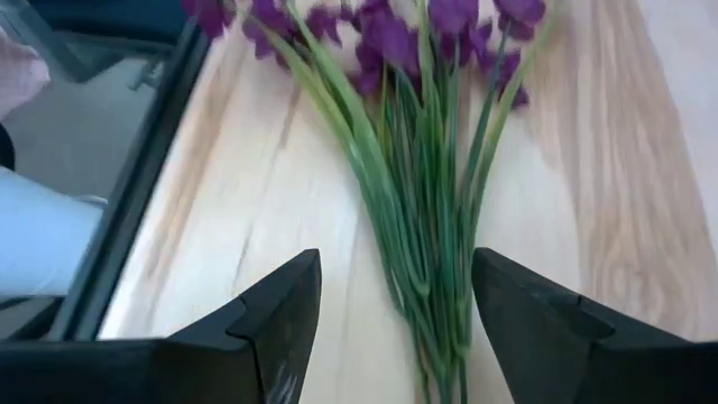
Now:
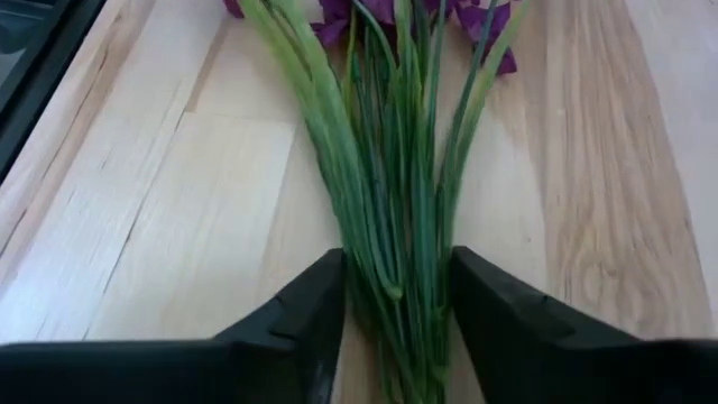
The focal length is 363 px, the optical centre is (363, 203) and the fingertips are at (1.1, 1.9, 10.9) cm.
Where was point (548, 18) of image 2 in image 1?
[577, 50]
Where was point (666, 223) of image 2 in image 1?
[686, 232]
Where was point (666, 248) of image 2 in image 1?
[686, 254]
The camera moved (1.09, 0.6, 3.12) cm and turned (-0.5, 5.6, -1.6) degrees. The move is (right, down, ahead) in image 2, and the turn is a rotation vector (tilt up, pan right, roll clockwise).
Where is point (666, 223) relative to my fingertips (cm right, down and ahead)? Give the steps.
Same point in image 1: (686, 232)
Lens distortion: small
Corrected for the turn = (686, 232) rotated by (0.5, -5.6, 1.6) degrees = (626, 235)
Shift in x = 626 - 666 = -40 px
Pixels from centre = 626 - 363 = 263 px
Depth = (focal length · move right - pixels from centre · move ahead) / shift = (363 · 1.09 - 263 · 3.12) / (-40) = (395.67 - 820.56) / (-40) = -424.89 / (-40) = 10.6 cm
Right of the camera ≈ 9.0 cm
Down from the camera ≈ 0.6 cm
From the fingertips = (right, down, depth) - fingertips = (9.0, 0.6, 10.6) - (1.1, 1.9, 10.9) = (7.9, -1.3, -0.3) cm
Between the fingers? no
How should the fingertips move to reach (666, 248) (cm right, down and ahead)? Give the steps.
Same point in image 1: (686, 254)
Lens distortion: small
Corrected for the turn = (686, 254) rotated by (0.5, -5.6, 1.6) degrees = (626, 255)
Shift in x = 626 - 666 = -40 px
Pixels from centre = 626 - 363 = 263 px
Depth = (focal length · move right - pixels from centre · move ahead) / shift = (363 · 1.09 - 263 · 3.12) / (-40) = (395.67 - 820.56) / (-40) = -424.89 / (-40) = 10.6 cm
Right of the camera ≈ 9.0 cm
Down from the camera ≈ 1.3 cm
From the fingertips = (right, down, depth) - fingertips = (9.0, 1.3, 10.6) - (1.1, 1.9, 10.9) = (7.9, -0.6, -0.3) cm
Between the fingers? no
